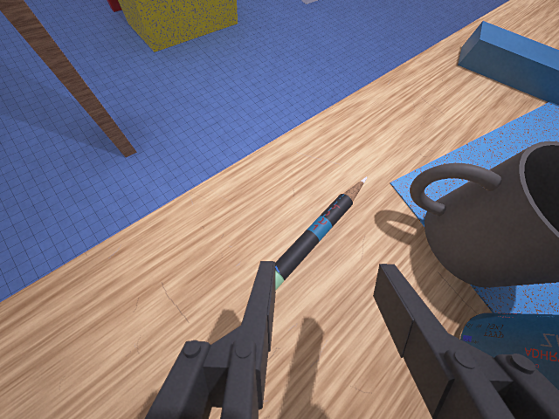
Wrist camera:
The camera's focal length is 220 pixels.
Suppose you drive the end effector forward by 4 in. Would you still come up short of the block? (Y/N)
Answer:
Y
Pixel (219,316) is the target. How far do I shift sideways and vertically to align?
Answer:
left: 2.5 in / down: 2.0 in
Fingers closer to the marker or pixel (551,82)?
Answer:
the marker
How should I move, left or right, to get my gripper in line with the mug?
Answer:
right
